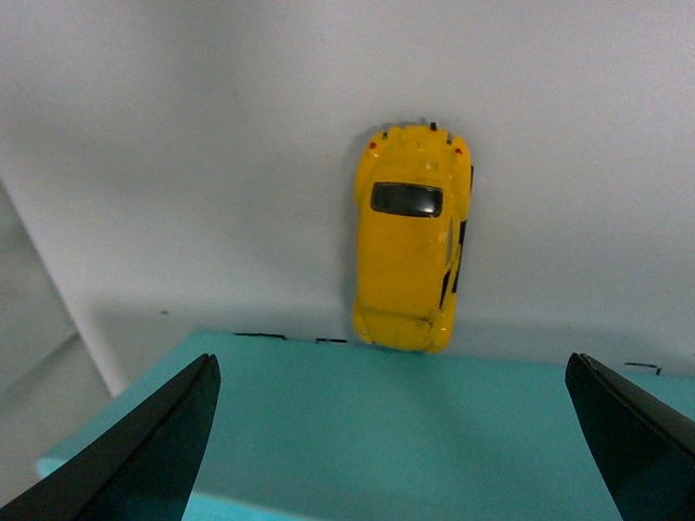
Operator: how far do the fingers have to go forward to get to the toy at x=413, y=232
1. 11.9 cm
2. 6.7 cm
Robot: 2. 6.7 cm
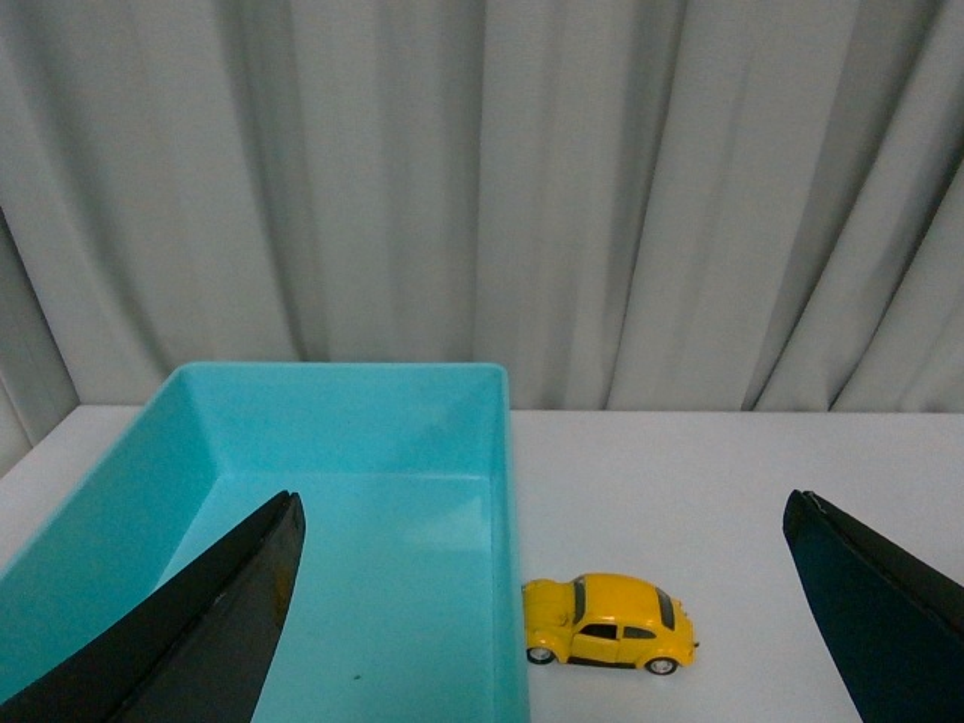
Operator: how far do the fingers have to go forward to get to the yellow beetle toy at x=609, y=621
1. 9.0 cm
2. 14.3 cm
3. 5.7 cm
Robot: 2. 14.3 cm
